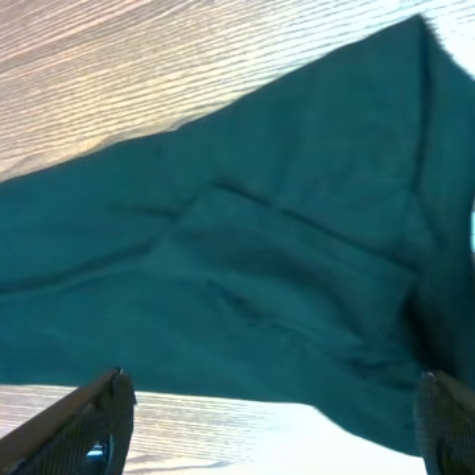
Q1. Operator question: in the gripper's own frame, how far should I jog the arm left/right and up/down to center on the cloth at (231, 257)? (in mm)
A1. left by 32, down by 73

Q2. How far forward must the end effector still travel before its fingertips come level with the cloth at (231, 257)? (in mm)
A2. 206

